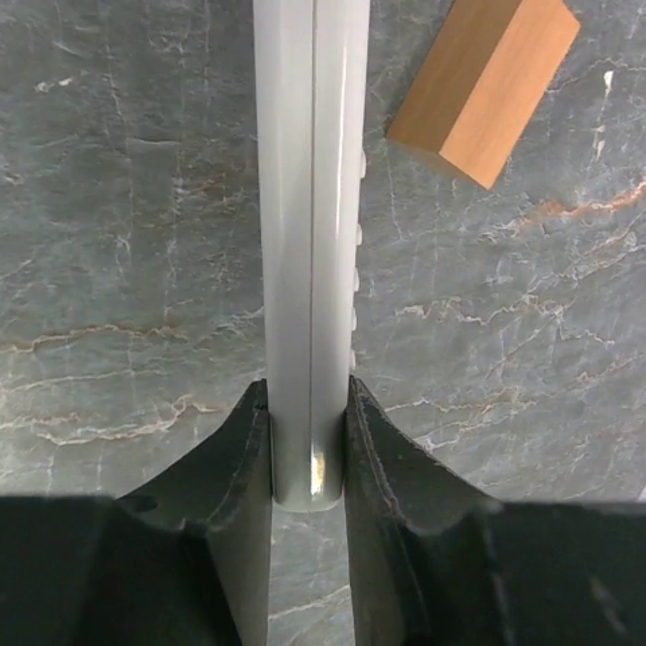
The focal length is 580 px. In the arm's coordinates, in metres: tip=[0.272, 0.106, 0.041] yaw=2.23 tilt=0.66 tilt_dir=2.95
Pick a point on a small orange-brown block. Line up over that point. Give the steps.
Small orange-brown block: pixel (501, 43)
Spot straight below the gripper: (253, 338)
Error right in the image: about 0.063 m
Error up in the image: about 0.079 m
Image right, in the arm's axes = (cos(yaw), sin(yaw)) = (cos(2.23), sin(2.23)) = (-0.612, 0.790)
Image up, in the arm's axes = (-sin(yaw), cos(yaw)) = (-0.790, -0.612)
Move = error right * image right + error up * image up = 0.063 * (-0.612, 0.790) + 0.079 * (-0.790, -0.612) = (-0.101, 0.001) m
Target = tip + move = (0.272, 0.106) + (-0.101, 0.001) = (0.171, 0.107) m
Length of the move = sqrt((-0.101)^2 + 0.001^2) = 0.101 m
Already lined up (within 0.02 m)? 0.101 >= 0.02, so no
